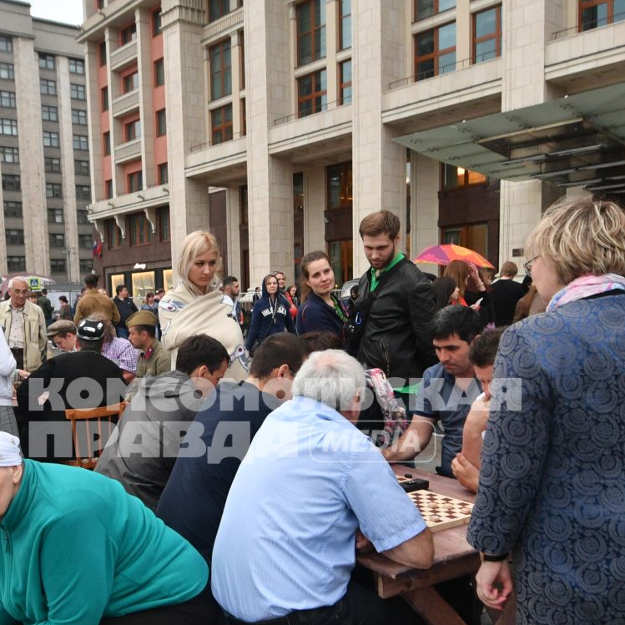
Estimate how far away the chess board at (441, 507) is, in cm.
307.4
